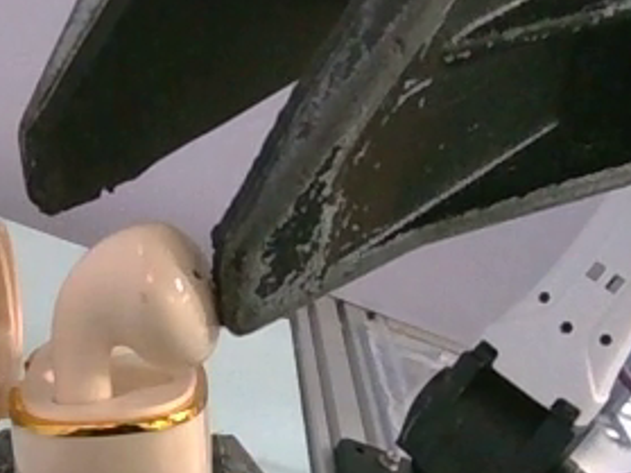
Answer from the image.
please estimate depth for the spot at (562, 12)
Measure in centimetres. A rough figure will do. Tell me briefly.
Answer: 12 centimeters or so.
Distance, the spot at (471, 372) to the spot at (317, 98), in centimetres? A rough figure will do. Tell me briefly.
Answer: ~44 centimeters
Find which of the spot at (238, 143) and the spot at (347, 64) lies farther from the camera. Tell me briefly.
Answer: Looks like the spot at (238, 143).
